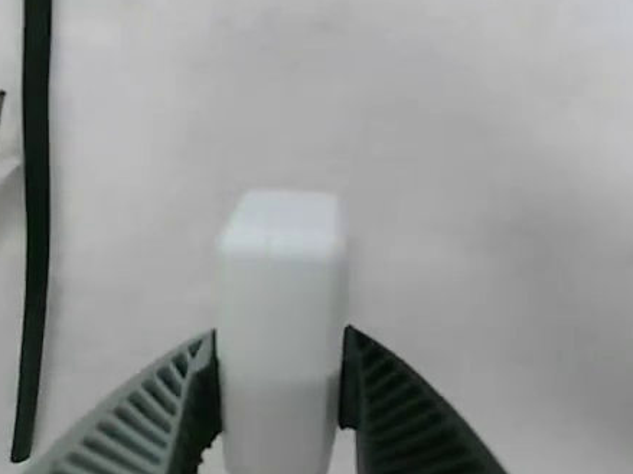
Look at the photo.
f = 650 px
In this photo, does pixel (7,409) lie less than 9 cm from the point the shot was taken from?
No
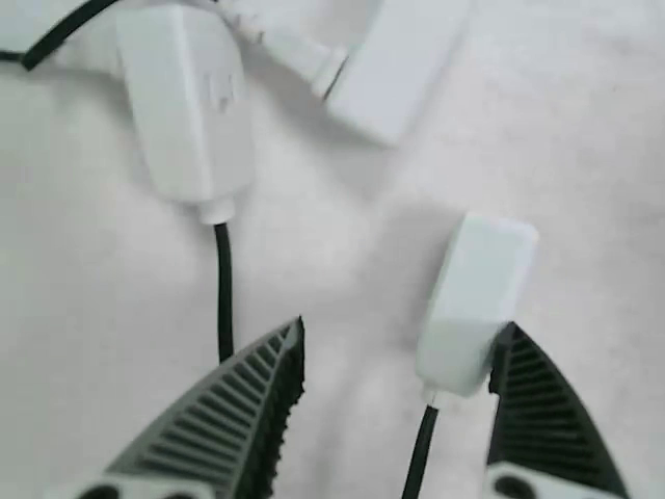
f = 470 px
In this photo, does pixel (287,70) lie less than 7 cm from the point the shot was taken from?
No
